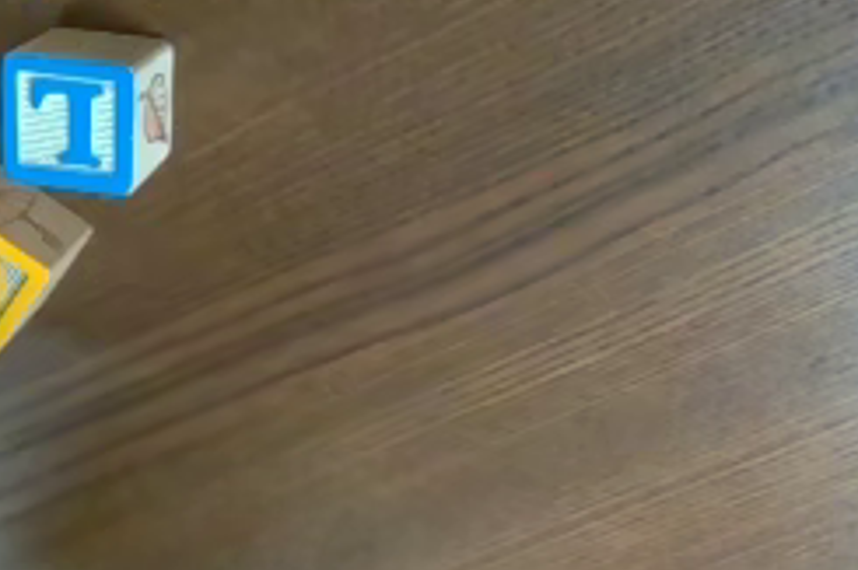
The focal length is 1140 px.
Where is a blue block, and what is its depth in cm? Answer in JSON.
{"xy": [64, 96], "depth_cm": 25.2}
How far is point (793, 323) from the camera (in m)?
0.29
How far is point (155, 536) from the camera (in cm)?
32.5
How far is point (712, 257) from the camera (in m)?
0.29
